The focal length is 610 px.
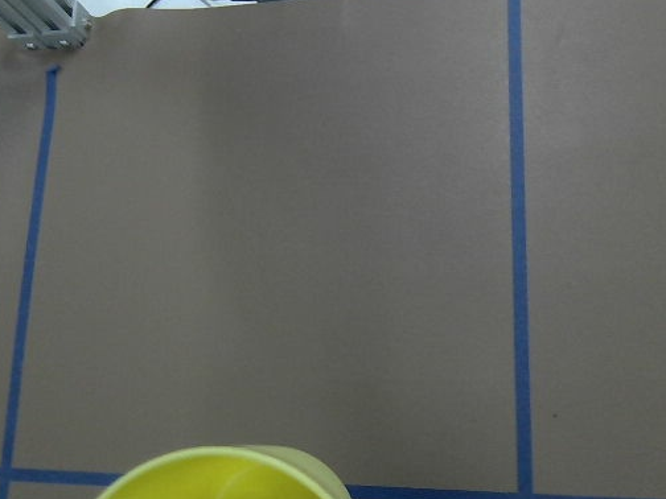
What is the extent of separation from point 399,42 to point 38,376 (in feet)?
1.311

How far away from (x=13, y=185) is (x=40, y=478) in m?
0.248

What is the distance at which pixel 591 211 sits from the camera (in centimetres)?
45.0

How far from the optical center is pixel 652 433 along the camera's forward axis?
16.20 inches

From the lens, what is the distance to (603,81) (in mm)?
471

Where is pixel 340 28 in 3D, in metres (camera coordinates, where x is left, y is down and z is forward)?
(-0.006, -0.186, 0.515)

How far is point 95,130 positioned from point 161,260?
137 mm

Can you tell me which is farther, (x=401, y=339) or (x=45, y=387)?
(x=45, y=387)

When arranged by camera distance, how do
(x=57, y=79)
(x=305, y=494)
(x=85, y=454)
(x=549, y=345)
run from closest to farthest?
1. (x=305, y=494)
2. (x=549, y=345)
3. (x=85, y=454)
4. (x=57, y=79)

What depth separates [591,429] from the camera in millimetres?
417

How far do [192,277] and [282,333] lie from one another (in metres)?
0.087

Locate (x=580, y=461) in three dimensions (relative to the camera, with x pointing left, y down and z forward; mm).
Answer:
(-168, 144, 414)

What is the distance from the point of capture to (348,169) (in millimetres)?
486

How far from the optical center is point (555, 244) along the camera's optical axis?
0.449 meters

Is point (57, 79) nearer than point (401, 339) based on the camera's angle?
No

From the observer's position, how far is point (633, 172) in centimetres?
45.2

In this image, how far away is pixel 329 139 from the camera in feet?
1.622

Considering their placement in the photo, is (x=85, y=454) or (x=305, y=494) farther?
(x=85, y=454)

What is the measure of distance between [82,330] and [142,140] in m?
0.167

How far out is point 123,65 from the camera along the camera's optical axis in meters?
0.539

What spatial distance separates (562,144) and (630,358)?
0.163 m

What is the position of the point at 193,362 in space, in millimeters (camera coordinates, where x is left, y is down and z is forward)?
(108, 88, 469)

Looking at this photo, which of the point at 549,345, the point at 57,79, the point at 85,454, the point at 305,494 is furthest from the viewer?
the point at 57,79
